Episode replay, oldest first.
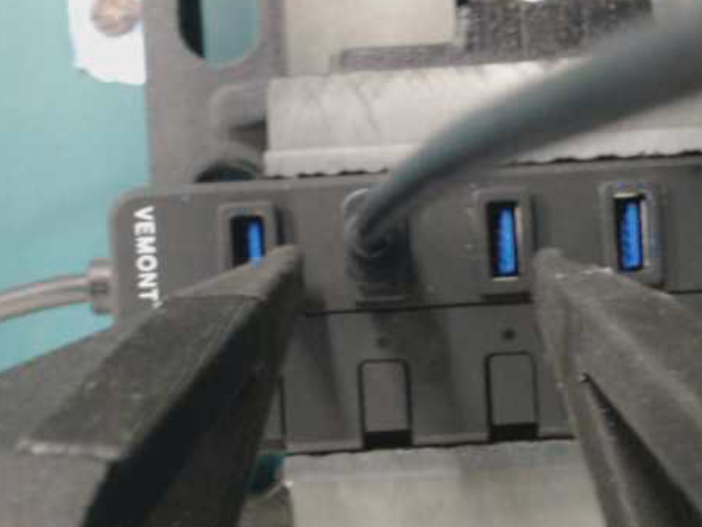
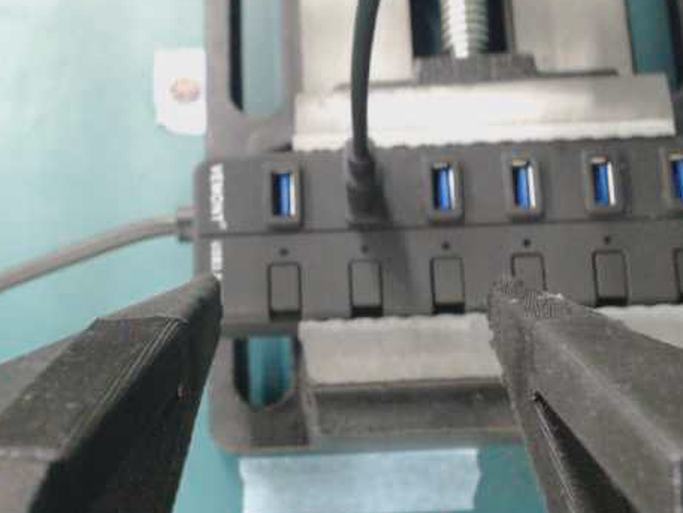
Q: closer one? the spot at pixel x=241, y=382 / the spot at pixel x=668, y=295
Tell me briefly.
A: The spot at pixel x=668, y=295 is the nearer one.
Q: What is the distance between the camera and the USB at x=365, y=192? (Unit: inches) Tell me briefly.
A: It's about 9.4 inches away.
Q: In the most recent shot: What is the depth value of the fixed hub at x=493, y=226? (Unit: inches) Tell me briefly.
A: About 9.9 inches from the camera.
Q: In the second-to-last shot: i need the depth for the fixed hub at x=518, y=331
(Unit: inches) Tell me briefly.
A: 6.5 inches or so.
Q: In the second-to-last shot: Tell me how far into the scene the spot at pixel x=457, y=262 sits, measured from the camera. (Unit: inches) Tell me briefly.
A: 6.5 inches or so.
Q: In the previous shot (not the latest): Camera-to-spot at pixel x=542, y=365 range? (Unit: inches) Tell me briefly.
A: The depth is 6.5 inches.
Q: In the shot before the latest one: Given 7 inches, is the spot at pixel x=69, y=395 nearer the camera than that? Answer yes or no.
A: yes
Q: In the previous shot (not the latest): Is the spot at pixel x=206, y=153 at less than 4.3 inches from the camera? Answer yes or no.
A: no
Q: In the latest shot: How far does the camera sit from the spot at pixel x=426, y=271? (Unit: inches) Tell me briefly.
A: Roughly 9.8 inches from the viewpoint.
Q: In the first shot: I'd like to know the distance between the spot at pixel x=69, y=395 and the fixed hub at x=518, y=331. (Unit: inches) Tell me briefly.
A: approx 3.4 inches
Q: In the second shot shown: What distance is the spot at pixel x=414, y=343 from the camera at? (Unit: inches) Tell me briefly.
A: 9.6 inches from the camera.
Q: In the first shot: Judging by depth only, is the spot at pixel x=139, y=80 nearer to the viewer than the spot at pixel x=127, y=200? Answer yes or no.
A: no
